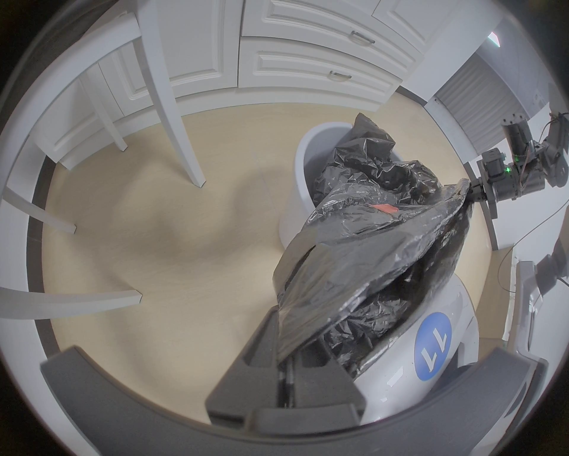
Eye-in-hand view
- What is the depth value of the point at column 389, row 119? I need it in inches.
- About 28.8 inches
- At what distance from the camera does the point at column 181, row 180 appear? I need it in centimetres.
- About 36.6 centimetres
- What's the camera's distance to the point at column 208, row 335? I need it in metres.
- About 0.277 metres
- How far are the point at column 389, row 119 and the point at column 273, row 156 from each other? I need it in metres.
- About 0.905 metres
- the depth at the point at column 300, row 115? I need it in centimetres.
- About 52.9 centimetres
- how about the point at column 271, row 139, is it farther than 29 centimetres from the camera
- Yes
